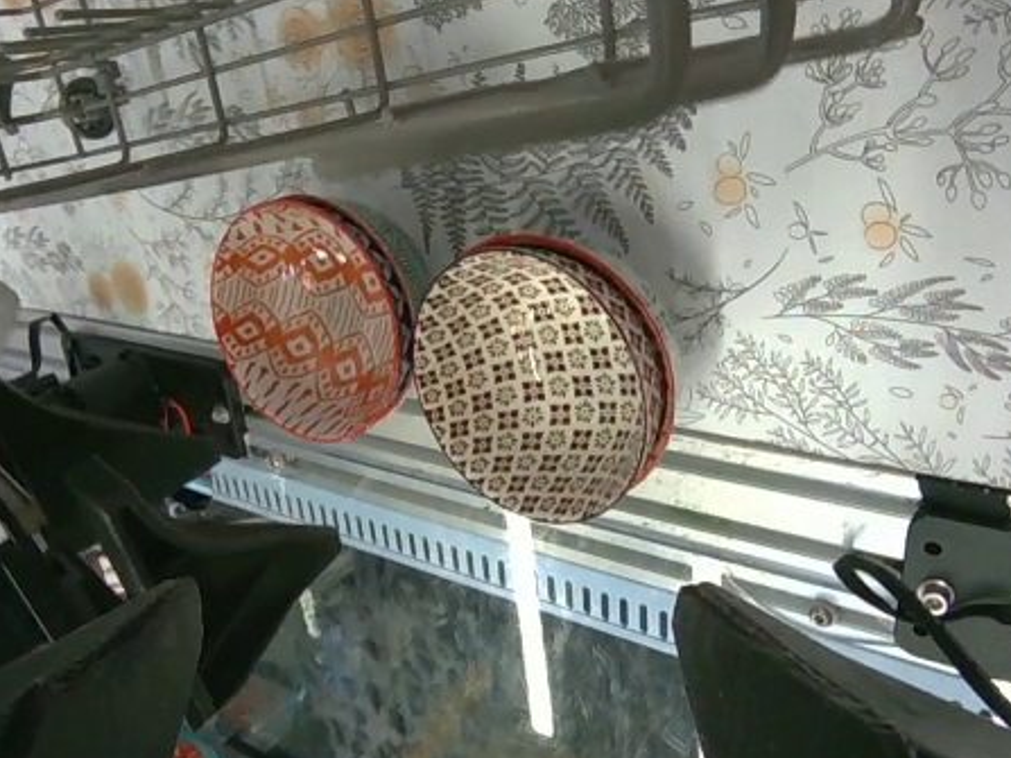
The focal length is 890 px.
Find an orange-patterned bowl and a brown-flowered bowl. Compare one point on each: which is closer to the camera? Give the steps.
Orange-patterned bowl: pixel (310, 333), depth ~ 47.7 cm
Brown-flowered bowl: pixel (532, 390), depth ~ 34.8 cm
Comparison: 34.8 < 47.7
Answer: brown-flowered bowl
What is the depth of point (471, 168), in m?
0.42
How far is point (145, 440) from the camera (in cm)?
35.4
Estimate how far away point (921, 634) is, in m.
0.37
